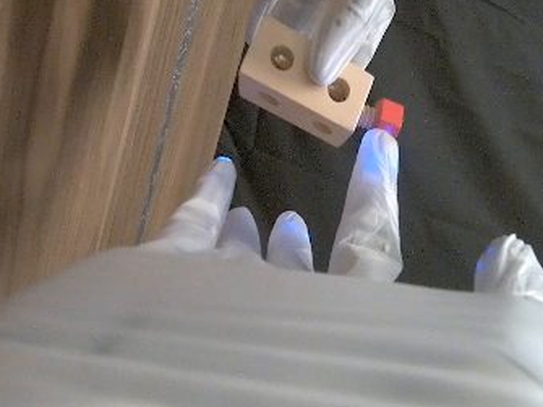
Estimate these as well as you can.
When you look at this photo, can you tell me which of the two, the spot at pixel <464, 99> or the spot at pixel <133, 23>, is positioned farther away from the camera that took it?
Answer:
Checking the spot at pixel <464, 99> against the spot at pixel <133, 23>, the farther from the camera turns out to be the spot at pixel <464, 99>.
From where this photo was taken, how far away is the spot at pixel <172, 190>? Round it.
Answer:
The camera sees the spot at pixel <172, 190> at a depth of 21 in.
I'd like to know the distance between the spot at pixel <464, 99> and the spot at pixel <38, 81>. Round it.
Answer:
Measured in 3D, the distance from the spot at pixel <464, 99> to the spot at pixel <38, 81> is 26 in.
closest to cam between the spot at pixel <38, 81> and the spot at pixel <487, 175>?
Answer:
Of the two, the spot at pixel <38, 81> and the spot at pixel <487, 175>, the one nearest the camera is the spot at pixel <38, 81>.
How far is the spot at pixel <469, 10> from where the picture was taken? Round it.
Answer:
The depth of the spot at pixel <469, 10> is 24 in.
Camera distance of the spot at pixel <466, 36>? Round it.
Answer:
From the lens, the spot at pixel <466, 36> is about 25 in away.
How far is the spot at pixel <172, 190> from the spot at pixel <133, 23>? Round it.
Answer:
The distance separating the spot at pixel <172, 190> and the spot at pixel <133, 23> is roughly 10 in.
